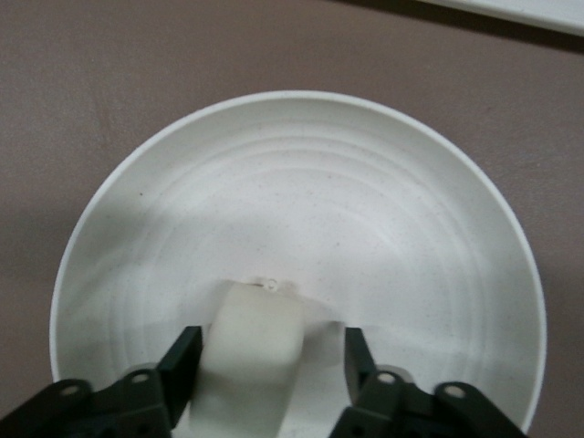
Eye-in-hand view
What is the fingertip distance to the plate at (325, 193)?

7.9 centimeters away.

